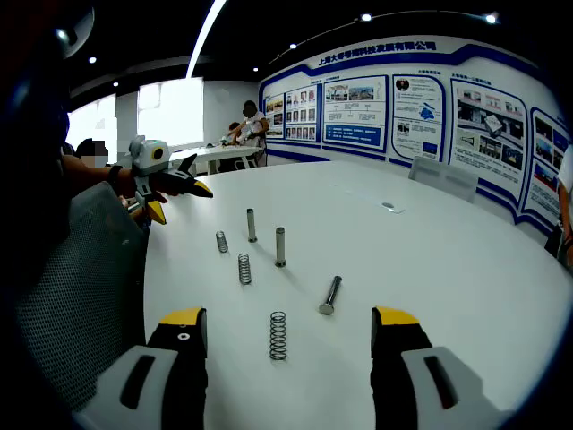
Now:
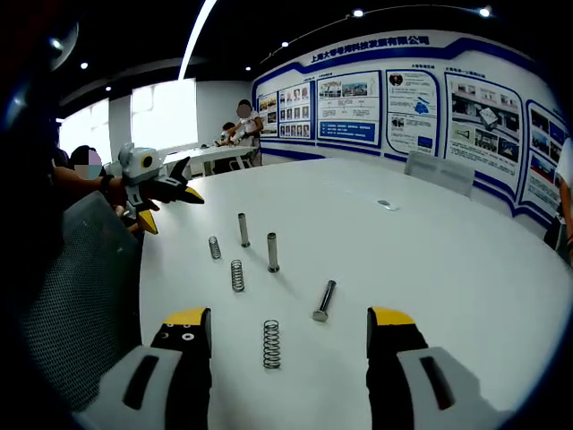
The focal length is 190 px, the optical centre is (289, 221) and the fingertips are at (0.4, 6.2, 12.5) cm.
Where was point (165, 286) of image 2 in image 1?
[169, 280]
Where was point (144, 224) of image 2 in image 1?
[153, 214]
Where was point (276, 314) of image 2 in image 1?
[282, 307]
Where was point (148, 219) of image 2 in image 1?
[157, 209]
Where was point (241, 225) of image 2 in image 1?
[249, 220]
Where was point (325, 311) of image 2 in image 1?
[331, 304]
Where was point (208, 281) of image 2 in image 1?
[214, 274]
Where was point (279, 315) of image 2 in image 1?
[285, 308]
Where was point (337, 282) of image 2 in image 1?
[342, 278]
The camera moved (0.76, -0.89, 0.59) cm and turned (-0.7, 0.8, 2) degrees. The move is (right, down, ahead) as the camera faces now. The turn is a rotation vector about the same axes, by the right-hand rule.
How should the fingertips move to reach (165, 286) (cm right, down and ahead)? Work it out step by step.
In image 1: (169, 280)
Lens distortion: too large to triangulate
Estimated depth ≈ 22.0 cm
Right of the camera ≈ -18.0 cm
Down from the camera ≈ 9.3 cm
Offset = (right, down, depth) - fingertips = (-18.0, 9.3, 22.0) - (0.4, 6.2, 12.5) = (-18.4, 3.1, 9.5) cm
Between the fingers? no
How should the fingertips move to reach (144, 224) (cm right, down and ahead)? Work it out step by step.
In image 1: (153, 214)
Lens distortion: too large to triangulate
Estimated depth ≈ 22.9 cm
Right of the camera ≈ -22.3 cm
Down from the camera ≈ 0.4 cm
Offset = (right, down, depth) - fingertips = (-22.3, 0.4, 22.9) - (0.4, 6.2, 12.5) = (-22.7, -5.8, 10.4) cm
Between the fingers? no
